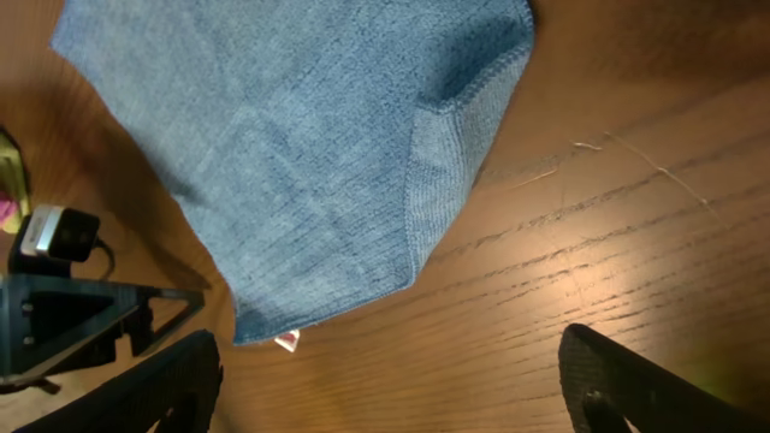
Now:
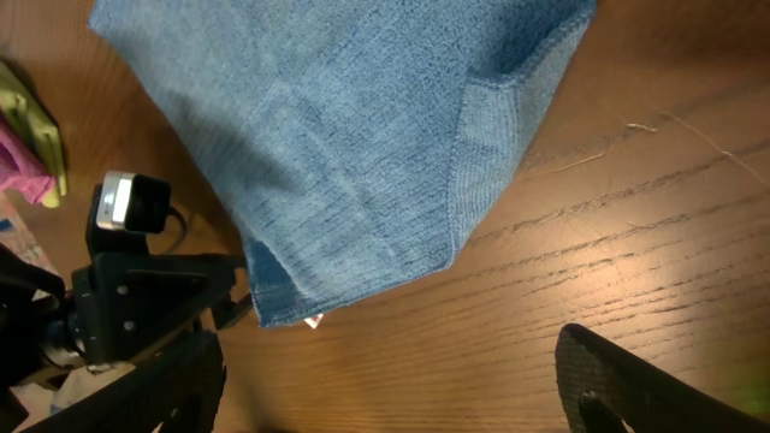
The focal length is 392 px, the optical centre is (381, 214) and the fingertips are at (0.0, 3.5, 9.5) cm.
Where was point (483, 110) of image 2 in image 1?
[429, 133]
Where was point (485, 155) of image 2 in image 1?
[435, 175]
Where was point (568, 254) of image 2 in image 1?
[528, 267]
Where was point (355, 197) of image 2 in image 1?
[324, 217]
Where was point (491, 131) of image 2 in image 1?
[437, 152]
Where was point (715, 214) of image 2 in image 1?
[656, 226]
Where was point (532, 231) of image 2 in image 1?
[494, 246]
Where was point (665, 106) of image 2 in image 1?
[606, 127]
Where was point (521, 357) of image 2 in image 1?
[491, 369]
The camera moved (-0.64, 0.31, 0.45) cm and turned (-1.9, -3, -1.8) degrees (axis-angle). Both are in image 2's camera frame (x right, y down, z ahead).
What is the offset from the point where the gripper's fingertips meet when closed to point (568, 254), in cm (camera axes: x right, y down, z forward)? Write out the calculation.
Match in image 1: (528, 267)
Lens distortion: small
Without the rotation = (528, 267) rotated by (1.9, 3, 1.8) degrees = (550, 260)
Disparity in x = 550 - 568 = -18 px
Pixels from centre = 550 - 381 = 169 px
Depth = (focal length * move right - pixels from centre * move ahead) / disparity = (392 * (-0.64) - 169 * 0.45) / (-18) = (-250.88 - 76.05) / (-18) = -326.93 / (-18) = 18.2 cm
Right of the camera = (x - centre x) * depth / focal length = (568 - 381) * 18.2 / 392 = 8.7 cm
Down from the camera = (y - centre y) * depth / focal length = (254 - 214) * 18.2 / 392 = 1.9 cm
Offset = (right, down, depth) - fingertips = (8.7, 1.9, 18.2) - (0.0, 3.5, 9.5) = (8.7, -1.6, 8.7) cm
Between the fingers? no
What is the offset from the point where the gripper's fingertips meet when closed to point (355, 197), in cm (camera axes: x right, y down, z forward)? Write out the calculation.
Match in image 1: (324, 217)
Lens distortion: small
Without the rotation = (324, 217) rotated by (1.9, 3, 1.8) degrees = (345, 203)
Disparity in x = 345 - 355 = -10 px
Pixels from centre = 345 - 381 = -36 px
Depth = (focal length * move right - pixels from centre * move ahead) / disparity = (392 * (-0.64) - (-36) * 0.45) / (-10) = (-250.88 - (-16.2)) / (-10) = -234.68 / (-10) = 23.5 cm
Right of the camera = (x - centre x) * depth / focal length = (355 - 381) * 23.5 / 392 = -1.6 cm
Down from the camera = (y - centre y) * depth / focal length = (197 - 214) * 23.5 / 392 = -1.0 cm
Offset = (right, down, depth) - fingertips = (-1.6, -1.0, 23.5) - (0.0, 3.5, 9.5) = (-1.6, -4.5, 14.0) cm
Between the fingers? no
